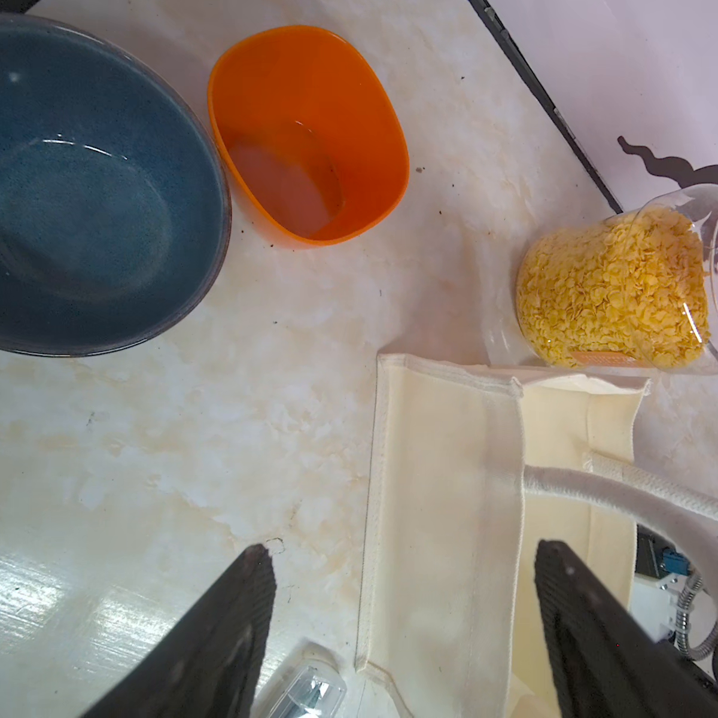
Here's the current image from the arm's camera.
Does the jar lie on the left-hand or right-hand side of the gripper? To line up with the jar, the gripper must shift right.
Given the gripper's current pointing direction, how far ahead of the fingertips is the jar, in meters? The along-axis distance from the fingertips to the jar works out to 0.213 m.
